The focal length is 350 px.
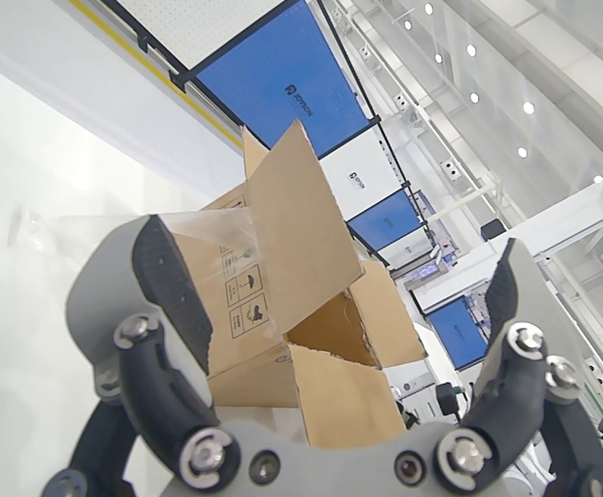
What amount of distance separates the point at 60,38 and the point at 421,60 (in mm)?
10564

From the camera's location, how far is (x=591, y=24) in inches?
261.45

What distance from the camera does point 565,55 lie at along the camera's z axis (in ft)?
22.495

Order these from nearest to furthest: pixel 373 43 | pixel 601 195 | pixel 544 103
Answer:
1. pixel 601 195
2. pixel 544 103
3. pixel 373 43

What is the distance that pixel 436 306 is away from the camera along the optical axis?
7.807 m

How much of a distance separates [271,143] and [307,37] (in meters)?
1.036

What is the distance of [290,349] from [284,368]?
46mm

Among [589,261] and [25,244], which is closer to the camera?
[25,244]

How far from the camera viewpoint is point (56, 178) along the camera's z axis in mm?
423

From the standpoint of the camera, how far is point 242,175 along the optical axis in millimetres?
2756

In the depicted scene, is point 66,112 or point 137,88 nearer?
point 66,112

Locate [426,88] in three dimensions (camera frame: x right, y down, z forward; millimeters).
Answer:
(3734, -4824, 9706)

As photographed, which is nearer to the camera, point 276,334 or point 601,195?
point 276,334

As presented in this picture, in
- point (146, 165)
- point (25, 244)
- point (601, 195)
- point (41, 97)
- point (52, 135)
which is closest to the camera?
point (25, 244)

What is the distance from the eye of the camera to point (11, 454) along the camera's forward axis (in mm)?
267

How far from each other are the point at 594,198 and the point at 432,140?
4206mm

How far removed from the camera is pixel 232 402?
0.467 meters

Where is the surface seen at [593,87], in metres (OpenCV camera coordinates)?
(6.328, -3.490, 6.443)

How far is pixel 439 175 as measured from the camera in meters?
8.984

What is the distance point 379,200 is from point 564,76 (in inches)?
245.17

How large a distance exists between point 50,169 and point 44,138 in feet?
0.150

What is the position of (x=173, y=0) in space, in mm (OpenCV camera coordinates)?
(-785, -1504, 2020)

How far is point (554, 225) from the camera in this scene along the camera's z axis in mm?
6732
